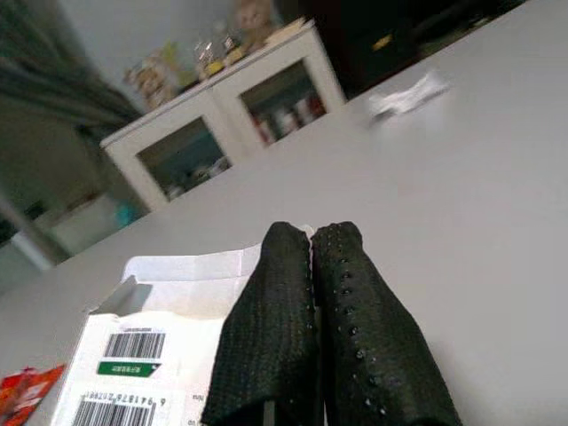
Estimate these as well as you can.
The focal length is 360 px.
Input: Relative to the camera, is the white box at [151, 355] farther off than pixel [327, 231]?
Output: Yes.
